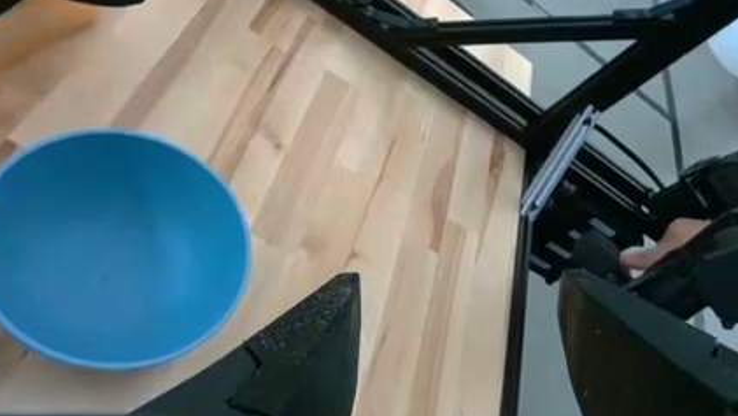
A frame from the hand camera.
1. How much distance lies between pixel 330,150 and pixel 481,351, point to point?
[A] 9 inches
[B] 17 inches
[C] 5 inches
A
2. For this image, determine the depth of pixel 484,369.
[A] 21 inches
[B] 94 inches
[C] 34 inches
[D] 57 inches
A
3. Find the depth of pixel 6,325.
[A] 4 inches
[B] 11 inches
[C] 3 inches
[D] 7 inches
B
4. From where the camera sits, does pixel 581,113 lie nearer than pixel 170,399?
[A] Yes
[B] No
B
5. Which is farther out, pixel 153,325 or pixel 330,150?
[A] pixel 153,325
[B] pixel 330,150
B
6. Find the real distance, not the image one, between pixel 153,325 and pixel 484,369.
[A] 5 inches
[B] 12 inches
B
